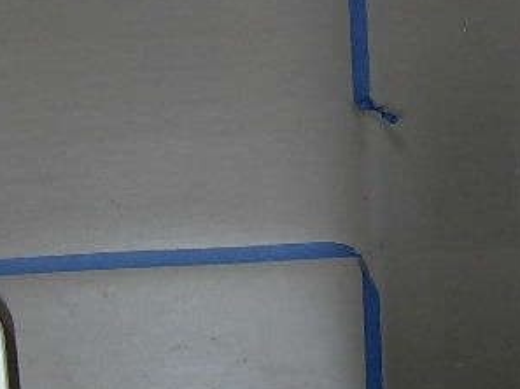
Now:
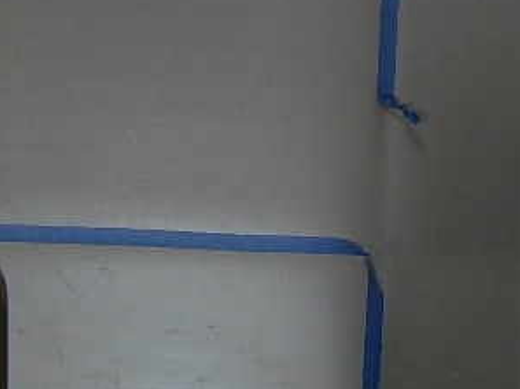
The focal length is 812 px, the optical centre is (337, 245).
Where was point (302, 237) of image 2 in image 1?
[294, 244]
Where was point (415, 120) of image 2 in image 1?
[393, 120]
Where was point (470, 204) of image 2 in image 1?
[454, 197]
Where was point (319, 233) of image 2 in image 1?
[310, 239]
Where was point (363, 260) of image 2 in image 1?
[356, 261]
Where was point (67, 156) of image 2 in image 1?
[59, 187]
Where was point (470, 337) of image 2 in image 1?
[467, 326]
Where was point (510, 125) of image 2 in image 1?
[487, 116]
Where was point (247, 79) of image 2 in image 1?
[226, 96]
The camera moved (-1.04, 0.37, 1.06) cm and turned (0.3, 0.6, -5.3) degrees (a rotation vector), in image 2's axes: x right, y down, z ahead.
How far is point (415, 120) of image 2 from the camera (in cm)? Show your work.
Match in image 1: (393, 120)
Lens distortion: small
Corrected for the turn = (393, 120) rotated by (-0.3, -0.6, 5.3) degrees = (396, 130)
Shift in x = 396 - 415 = -19 px
Pixels from centre = 396 - 337 = 59 px
Depth = (focal length * move right - pixels from centre * move ahead) / shift = (812 * (-1.04) - 59 * 1.06) / (-19) = (-844.48 - 62.54) / (-19) = -907.02 / (-19) = 47.7 cm
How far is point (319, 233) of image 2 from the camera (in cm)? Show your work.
Match in image 1: (310, 239)
Lens distortion: small
Corrected for the turn = (310, 239) rotated by (-0.3, -0.6, 5.3) degrees = (302, 240)
Shift in x = 302 - 319 = -17 px
Pixels from centre = 302 - 337 = -35 px
Depth = (focal length * move right - pixels from centre * move ahead) / shift = (812 * (-1.04) - (-35) * 1.06) / (-17) = (-844.48 - (-37.1)) / (-17) = -807.38 / (-17) = 47.5 cm
